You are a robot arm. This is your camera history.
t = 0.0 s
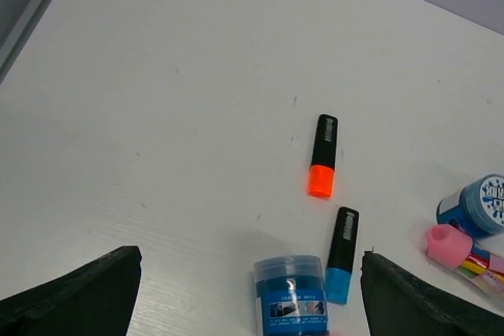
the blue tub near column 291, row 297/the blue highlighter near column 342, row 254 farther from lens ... blue highlighter
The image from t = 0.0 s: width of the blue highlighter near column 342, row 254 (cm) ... 2.6
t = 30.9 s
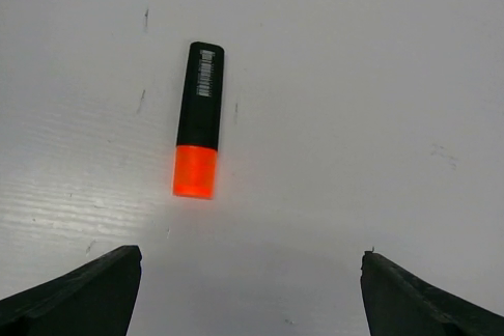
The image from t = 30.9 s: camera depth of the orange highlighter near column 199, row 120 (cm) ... 26.7
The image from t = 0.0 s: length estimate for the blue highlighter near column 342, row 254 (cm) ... 10.3
